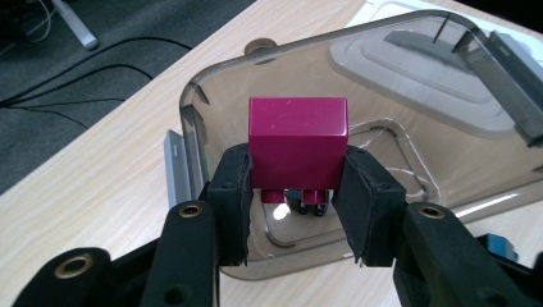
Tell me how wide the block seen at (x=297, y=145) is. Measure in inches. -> Somewhere near 1.3 in.
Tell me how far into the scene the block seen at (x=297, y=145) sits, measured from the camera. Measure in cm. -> That's 9.4 cm.
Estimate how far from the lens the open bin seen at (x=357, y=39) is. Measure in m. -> Maybe 0.231 m.
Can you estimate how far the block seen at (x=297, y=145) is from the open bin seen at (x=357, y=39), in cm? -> 17.7 cm
